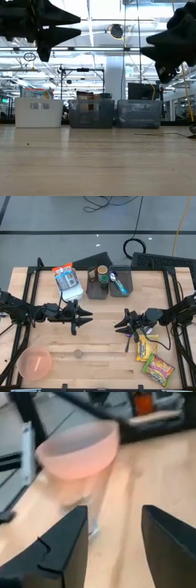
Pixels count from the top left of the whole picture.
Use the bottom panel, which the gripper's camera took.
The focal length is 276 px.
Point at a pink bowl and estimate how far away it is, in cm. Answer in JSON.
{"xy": [79, 451], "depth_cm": 49.2}
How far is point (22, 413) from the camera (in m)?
0.639
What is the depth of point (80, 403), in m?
0.603
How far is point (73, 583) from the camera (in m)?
0.070
